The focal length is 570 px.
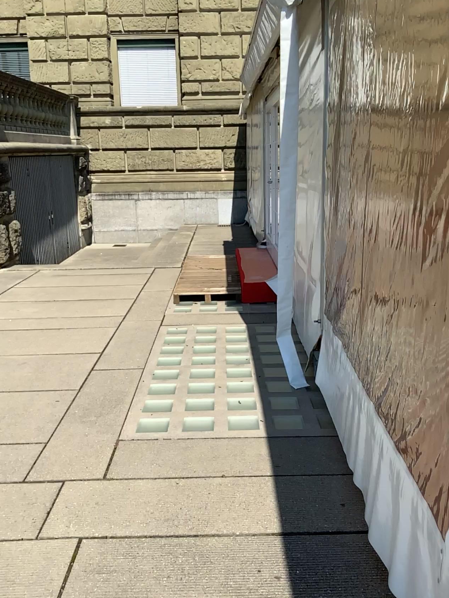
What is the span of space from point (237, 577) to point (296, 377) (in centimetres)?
204

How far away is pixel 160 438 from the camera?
3.28 meters

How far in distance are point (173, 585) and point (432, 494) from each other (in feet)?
3.29

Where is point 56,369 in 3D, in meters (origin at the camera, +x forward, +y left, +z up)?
(4.36, 1.29, -0.54)

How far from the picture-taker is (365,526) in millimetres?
2448

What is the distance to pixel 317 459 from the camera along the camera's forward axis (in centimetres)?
300

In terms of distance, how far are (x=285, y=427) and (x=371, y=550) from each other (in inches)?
44.3

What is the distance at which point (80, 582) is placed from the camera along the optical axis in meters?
2.16

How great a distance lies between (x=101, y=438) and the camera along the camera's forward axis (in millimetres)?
3275

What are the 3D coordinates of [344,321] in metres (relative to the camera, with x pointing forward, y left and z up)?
(3.14, -0.66, -0.13)

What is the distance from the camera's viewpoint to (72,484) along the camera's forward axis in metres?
2.83

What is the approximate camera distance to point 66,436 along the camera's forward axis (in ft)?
10.9

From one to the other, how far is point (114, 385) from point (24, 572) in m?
1.88

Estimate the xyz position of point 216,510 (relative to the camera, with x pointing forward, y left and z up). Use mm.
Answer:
(2578, 37, -953)

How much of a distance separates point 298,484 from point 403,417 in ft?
2.98

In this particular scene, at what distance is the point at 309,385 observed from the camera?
395cm

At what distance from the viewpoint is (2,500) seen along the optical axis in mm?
2715
